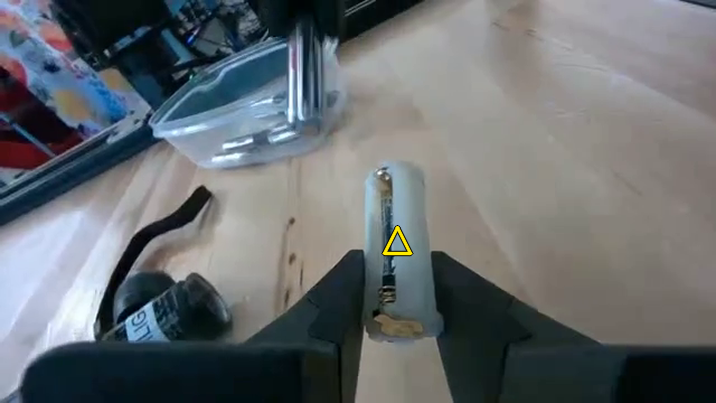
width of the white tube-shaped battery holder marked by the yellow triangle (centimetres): 1.8
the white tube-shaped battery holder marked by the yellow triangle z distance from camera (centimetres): 9.7
